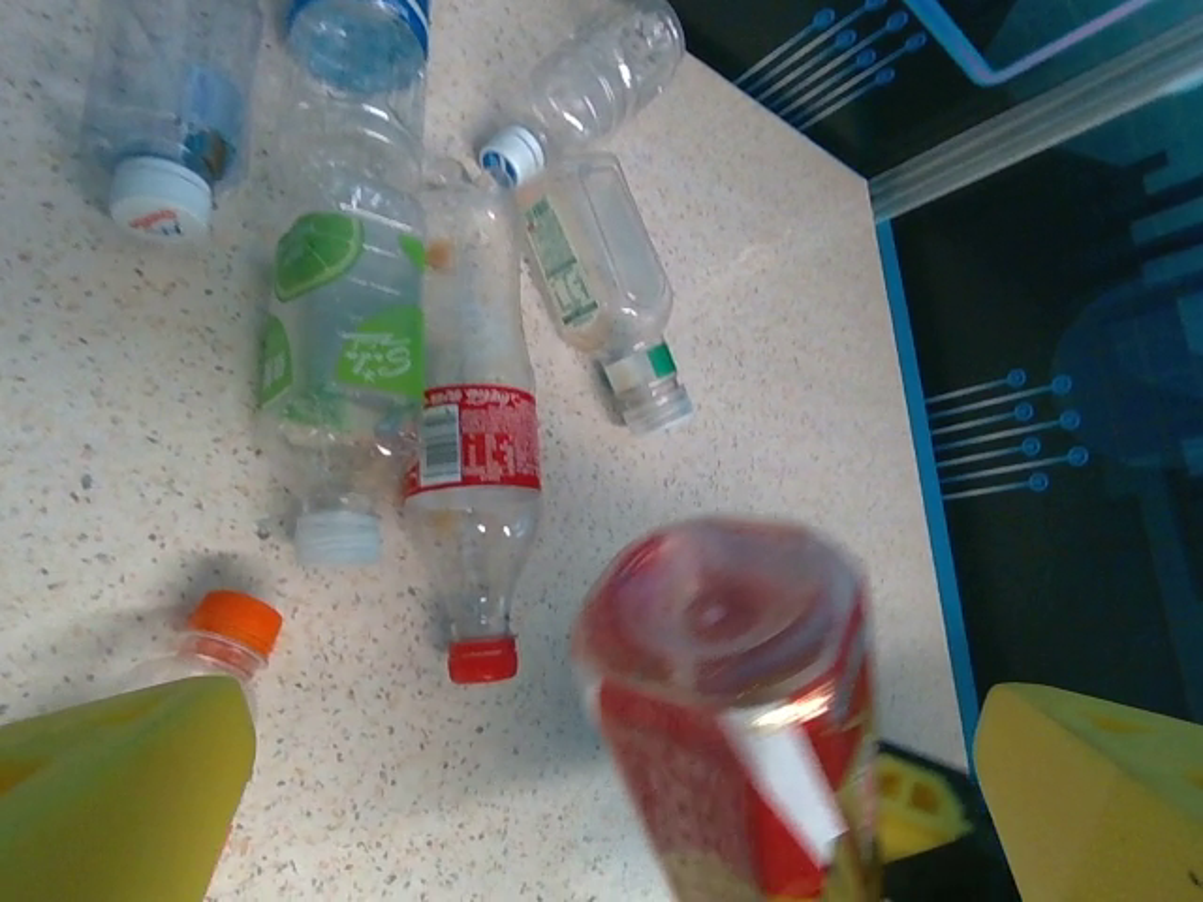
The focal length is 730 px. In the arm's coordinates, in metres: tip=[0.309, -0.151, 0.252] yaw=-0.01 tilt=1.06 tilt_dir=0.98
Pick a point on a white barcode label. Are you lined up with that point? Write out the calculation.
White barcode label: at (440, 468)
Spot straight below the gripper: (137, 710)
Gap right in the picture ≈ 0.084 m
Gap up in the picture ≈ 0.097 m
Picture right, in the arm's axes = (cos(yaw), sin(yaw)) = (cos(-0.01), sin(-0.01)) = (1.000, -0.010)
Picture up, in the arm's axes = (-sin(yaw), cos(yaw)) = (0.010, 1.000)
Move = gap right * picture right + gap up * picture up = 0.084 * (1.000, -0.010) + 0.097 * (0.010, 1.000) = (0.085, 0.096) m
Target = tip + move = (0.309, -0.151) + (0.085, 0.096) = (0.394, -0.055) m
Length of the move = sqrt(0.085^2 + 0.096^2) = 0.128 m
Lined up (within 0.02 m)? 0.128 >= 0.02, so no
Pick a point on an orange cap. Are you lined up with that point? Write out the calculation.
Orange cap: at (235, 615)
Spot straight below the gripper: (137, 710)
Gap right in the picture ≈ 0.018 m
Gap up in the picture ≈ 0.032 m
Picture right, in the arm's axes = (cos(yaw), sin(yaw)) = (cos(-0.01), sin(-0.01)) = (1.000, -0.010)
Picture up, in the arm's axes = (-sin(yaw), cos(yaw)) = (0.010, 1.000)
Move = gap right * picture right + gap up * picture up = 0.018 * (1.000, -0.010) + 0.032 * (0.010, 1.000) = (0.018, 0.032) m
Target = tip + move = (0.309, -0.151) + (0.018, 0.032) = (0.327, -0.119) m
Length of the move = sqrt(0.018^2 + 0.032^2) = 0.037 m
Lined up (within 0.02 m)? 0.037 >= 0.02, so no
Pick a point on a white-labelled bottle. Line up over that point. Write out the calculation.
White-labelled bottle: at (615, 64)
Spot straight below the gripper: (137, 710)
Gap right in the picture ≈ 0.165 m
Gap up in the picture ≈ 0.366 m
Picture right, in the arm's axes = (cos(yaw), sin(yaw)) = (cos(-0.01), sin(-0.01)) = (1.000, -0.010)
Picture up, in the arm's axes = (-sin(yaw), cos(yaw)) = (0.010, 1.000)
Move = gap right * picture right + gap up * picture up = 0.165 * (1.000, -0.010) + 0.366 * (0.010, 1.000) = (0.169, 0.364) m
Target = tip + move = (0.309, -0.151) + (0.169, 0.364) = (0.478, 0.213) m
Length of the move = sqrt(0.169^2 + 0.364^2) = 0.401 m
Lined up already (within 0.02 m)? 0.401 >= 0.02, so no
